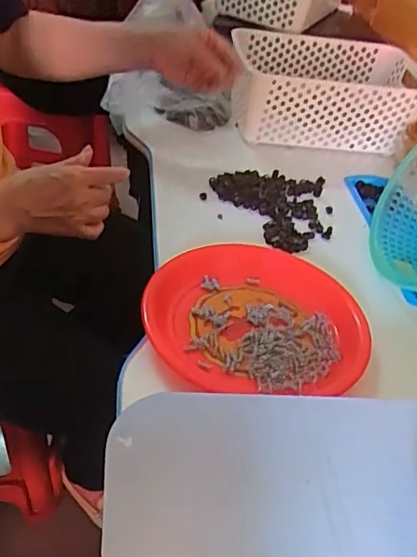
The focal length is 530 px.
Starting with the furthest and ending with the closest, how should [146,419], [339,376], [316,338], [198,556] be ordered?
[316,338] > [339,376] > [146,419] > [198,556]

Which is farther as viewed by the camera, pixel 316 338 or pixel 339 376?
pixel 316 338

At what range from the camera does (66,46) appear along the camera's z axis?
28.47 inches

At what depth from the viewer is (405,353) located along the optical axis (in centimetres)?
57.3

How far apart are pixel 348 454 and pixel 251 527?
0.093 m

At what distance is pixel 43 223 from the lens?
0.562 meters

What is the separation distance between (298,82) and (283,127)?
0.076 m

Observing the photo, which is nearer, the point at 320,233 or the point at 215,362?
the point at 215,362

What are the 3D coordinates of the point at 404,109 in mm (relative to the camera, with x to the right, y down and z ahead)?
(283, -242, 830)

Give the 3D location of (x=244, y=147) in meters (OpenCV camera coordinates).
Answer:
(0.054, -0.197, 0.852)

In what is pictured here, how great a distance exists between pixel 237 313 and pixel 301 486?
0.784 ft

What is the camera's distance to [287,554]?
0.323 meters

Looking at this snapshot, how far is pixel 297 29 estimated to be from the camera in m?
0.962

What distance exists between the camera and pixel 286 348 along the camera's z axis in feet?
1.756

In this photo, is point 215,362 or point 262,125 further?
point 262,125

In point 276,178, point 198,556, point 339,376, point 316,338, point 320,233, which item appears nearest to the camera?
point 198,556

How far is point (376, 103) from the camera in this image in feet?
2.707

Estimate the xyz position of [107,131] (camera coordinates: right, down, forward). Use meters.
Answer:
(-0.227, -0.325, 1.225)

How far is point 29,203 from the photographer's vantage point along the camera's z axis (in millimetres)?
542

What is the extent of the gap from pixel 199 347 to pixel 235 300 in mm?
88

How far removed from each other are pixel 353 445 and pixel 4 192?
1.306 ft

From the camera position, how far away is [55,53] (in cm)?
73.5

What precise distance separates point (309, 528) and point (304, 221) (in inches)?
17.81
